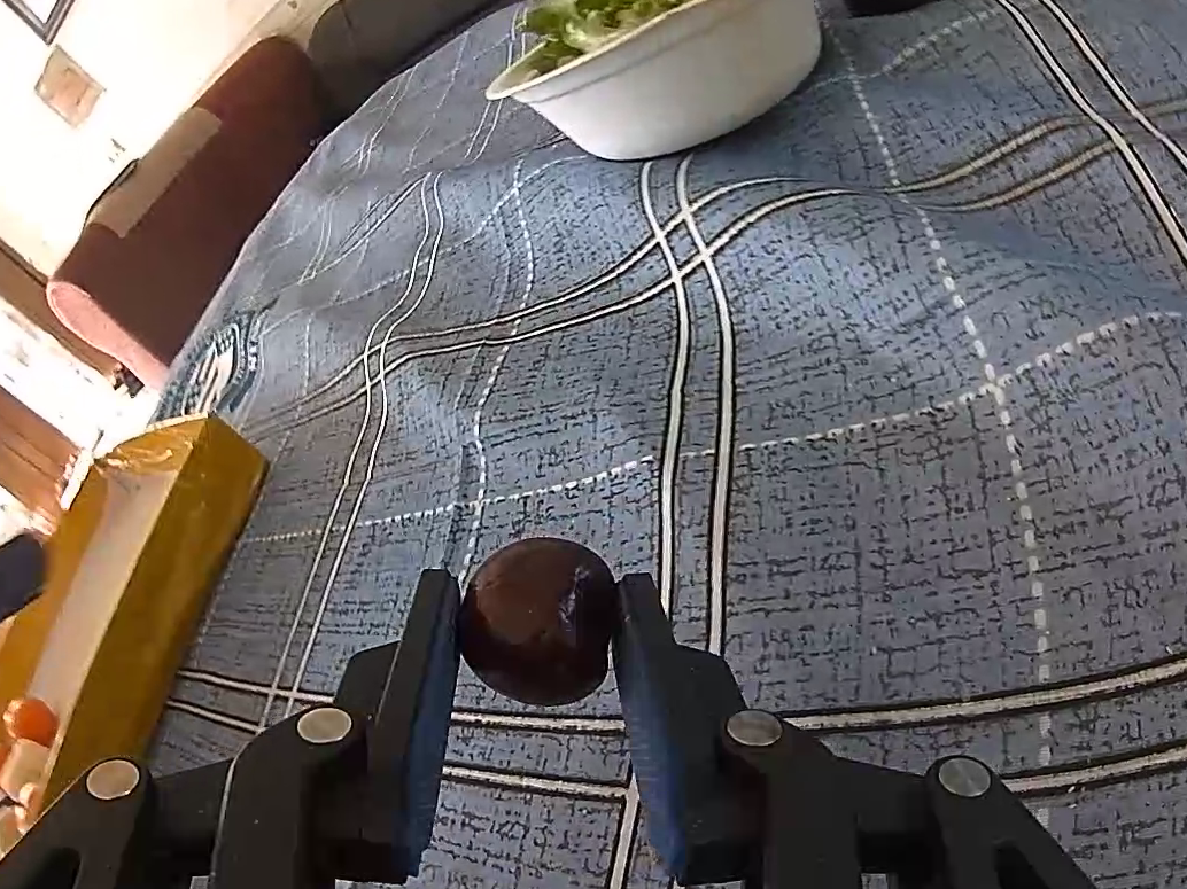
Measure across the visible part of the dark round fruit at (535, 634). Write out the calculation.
Real span ≈ 2.9 cm
Edges: (522, 703), (554, 536)
Apparent span = √((554 - 522)² + (703 - 536)²) = 170 px
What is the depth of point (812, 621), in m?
0.13
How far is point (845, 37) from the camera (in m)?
0.23
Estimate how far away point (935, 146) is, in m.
0.18
